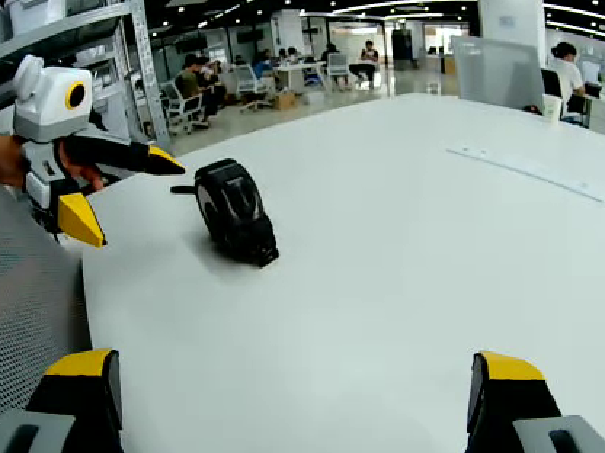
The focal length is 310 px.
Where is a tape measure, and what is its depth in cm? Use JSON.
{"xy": [236, 211], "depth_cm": 27.0}
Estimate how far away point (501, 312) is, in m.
0.185
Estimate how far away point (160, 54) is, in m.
4.796
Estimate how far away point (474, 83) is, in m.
1.016
